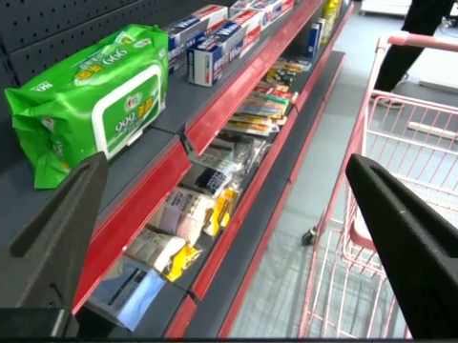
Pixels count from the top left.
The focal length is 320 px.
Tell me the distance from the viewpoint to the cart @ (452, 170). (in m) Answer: 1.687 m
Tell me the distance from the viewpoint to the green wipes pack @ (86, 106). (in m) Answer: 0.295 m
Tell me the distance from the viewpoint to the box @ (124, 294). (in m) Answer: 0.643 m
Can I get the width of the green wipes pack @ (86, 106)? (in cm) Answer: 11.2 cm
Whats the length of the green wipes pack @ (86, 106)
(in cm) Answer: 18.8 cm
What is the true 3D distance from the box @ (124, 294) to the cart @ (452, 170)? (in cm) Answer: 183.5 cm
